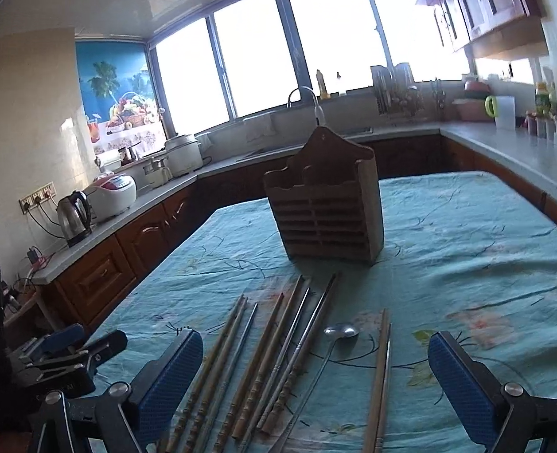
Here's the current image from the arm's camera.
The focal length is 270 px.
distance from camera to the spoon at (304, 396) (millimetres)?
193 millimetres

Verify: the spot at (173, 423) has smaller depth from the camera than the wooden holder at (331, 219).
yes

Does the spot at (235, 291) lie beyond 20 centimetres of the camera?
yes

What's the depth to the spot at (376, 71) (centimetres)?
144.2 centimetres

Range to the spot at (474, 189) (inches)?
18.6 inches

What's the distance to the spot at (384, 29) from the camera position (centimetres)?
152.9 centimetres

